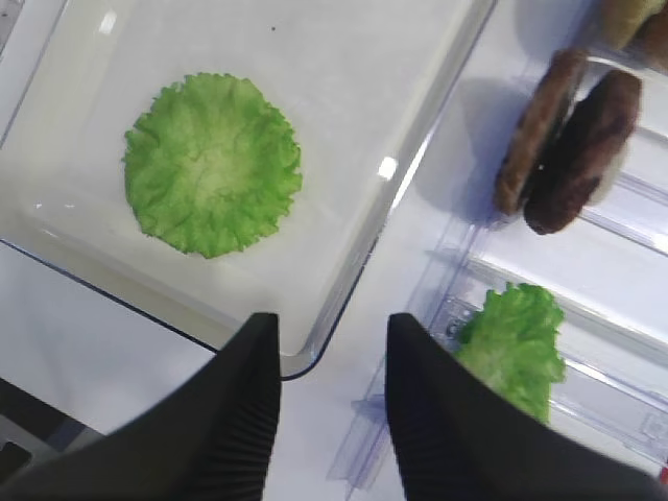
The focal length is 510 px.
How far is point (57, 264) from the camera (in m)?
0.339
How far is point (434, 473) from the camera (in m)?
0.075
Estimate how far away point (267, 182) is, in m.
0.322
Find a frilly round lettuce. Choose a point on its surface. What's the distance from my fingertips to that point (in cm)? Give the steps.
Where the fingertips would meet: at (335, 339), depth: about 12.2 cm
Frilly round lettuce: at (212, 159), depth: about 32.7 cm
Forward = object depth - fingertip depth = 32.7 - 12.2 = 20.5 cm
Right of the fingertips: about -7.9 cm
Down from the fingertips: about -7.4 cm
Distance = sqrt(forward^2 + right^2 + down^2) = sqrt(20.5^2 + (-7.9)^2 + (-7.4)^2) = 23.2 cm
